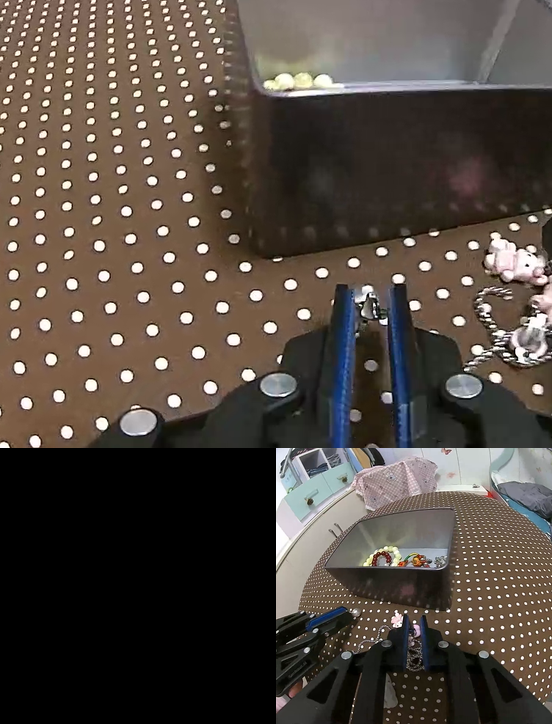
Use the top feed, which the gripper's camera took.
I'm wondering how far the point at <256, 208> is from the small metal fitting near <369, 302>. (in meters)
0.045
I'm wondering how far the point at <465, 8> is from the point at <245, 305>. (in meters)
0.169
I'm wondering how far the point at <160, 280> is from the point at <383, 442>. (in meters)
0.086
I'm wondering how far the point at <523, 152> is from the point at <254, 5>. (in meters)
0.121
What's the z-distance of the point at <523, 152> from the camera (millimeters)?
137
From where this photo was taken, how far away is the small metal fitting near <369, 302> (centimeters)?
13.9
